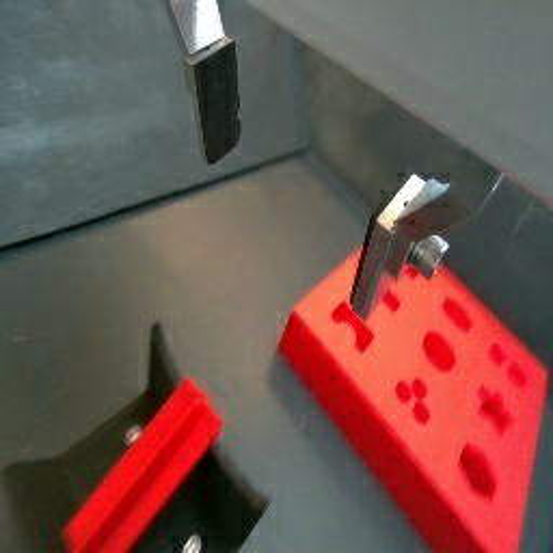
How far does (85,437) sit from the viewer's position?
0.820ft

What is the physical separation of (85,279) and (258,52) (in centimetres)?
37.5

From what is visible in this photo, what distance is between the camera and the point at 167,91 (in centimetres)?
42.6

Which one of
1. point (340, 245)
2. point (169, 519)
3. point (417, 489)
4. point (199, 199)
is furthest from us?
point (340, 245)

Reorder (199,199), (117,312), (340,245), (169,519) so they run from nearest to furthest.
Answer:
(169,519) → (117,312) → (199,199) → (340,245)

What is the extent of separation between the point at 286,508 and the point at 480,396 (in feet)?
0.718

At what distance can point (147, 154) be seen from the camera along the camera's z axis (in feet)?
1.334

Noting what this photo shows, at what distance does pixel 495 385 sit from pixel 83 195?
0.467m

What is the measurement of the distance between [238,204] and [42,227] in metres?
0.232

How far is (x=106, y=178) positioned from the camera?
14.73 inches

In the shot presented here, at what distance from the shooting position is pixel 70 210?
0.349 meters

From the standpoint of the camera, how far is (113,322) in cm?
31.4

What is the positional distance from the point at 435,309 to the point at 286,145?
313 millimetres

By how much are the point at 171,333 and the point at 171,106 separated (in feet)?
0.755

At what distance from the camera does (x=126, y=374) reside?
292 millimetres

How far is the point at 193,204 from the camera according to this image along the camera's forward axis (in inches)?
17.28

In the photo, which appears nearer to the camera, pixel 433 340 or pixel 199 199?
pixel 433 340

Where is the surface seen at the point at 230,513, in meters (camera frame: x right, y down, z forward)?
(-0.027, 0.121, 0.228)

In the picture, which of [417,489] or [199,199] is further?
[199,199]

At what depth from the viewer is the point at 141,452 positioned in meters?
0.205

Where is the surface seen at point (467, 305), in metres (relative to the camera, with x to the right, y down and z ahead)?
(0.248, 0.028, 0.421)

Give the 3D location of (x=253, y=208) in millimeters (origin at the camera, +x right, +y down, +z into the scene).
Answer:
(-23, -72, 474)

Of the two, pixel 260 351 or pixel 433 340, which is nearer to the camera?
pixel 260 351
